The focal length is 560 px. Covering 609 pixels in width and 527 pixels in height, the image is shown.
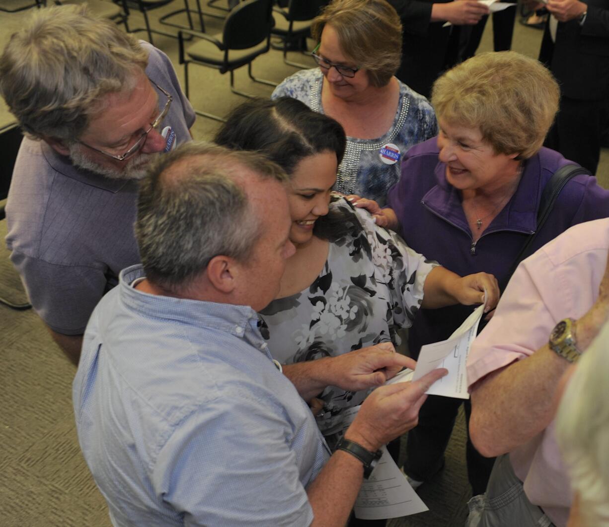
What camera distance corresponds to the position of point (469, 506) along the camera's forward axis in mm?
1631

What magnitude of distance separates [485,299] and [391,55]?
118 cm

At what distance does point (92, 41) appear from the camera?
1.46 meters

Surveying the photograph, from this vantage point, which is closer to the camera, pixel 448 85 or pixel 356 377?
pixel 356 377

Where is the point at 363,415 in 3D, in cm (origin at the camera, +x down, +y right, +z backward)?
(36, 14, -131)

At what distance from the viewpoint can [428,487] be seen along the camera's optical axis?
93.7 inches

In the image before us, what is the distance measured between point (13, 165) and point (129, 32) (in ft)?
12.4

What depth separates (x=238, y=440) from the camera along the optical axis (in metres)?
0.96

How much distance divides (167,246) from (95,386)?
331mm

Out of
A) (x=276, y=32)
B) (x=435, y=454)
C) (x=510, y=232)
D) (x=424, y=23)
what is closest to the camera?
(x=510, y=232)

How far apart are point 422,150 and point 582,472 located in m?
1.39

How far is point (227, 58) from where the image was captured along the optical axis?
447 centimetres

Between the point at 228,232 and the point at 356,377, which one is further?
the point at 356,377

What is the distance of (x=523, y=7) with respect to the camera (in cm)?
634

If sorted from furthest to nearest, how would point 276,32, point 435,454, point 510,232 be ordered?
point 276,32 → point 435,454 → point 510,232

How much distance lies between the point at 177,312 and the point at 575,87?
8.94 ft

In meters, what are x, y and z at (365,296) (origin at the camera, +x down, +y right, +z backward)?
(0.09, 0.17, -1.56)

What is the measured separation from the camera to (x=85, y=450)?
1.13 meters

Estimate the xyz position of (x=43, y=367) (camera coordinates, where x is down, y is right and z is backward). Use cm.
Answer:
(55, -138, -294)

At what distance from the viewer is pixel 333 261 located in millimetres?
1549

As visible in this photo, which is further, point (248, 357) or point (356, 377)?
point (356, 377)

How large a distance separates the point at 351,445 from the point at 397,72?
2.61 meters

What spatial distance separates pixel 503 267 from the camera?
5.72ft
